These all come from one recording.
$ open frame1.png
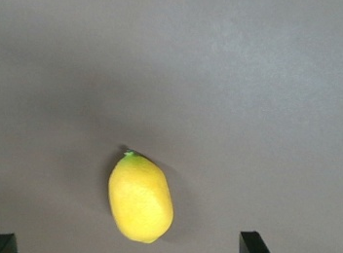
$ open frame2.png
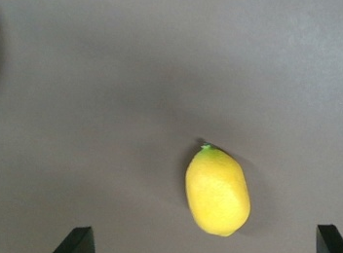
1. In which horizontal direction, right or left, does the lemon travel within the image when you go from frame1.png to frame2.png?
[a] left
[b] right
b
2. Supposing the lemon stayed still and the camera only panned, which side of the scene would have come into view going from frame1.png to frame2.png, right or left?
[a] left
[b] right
a
